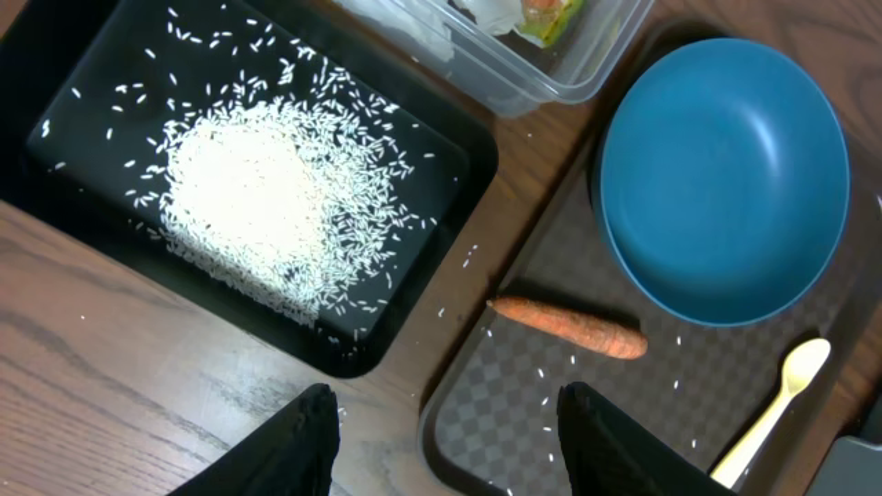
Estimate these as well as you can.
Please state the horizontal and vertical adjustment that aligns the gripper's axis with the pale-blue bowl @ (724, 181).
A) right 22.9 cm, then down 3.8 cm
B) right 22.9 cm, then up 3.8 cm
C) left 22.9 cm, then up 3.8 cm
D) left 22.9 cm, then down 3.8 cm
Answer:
A
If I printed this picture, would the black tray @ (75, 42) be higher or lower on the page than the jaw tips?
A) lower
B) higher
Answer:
B
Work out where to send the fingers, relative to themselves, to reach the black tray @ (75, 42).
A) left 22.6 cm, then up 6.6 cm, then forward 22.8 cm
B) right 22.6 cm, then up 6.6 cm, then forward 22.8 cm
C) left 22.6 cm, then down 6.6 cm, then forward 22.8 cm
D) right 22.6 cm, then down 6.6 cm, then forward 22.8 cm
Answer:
A
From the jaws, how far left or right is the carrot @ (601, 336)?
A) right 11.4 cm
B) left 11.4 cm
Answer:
A
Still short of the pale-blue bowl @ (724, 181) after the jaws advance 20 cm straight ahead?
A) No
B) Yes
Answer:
B
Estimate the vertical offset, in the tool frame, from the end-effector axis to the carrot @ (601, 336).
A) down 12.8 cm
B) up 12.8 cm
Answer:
A
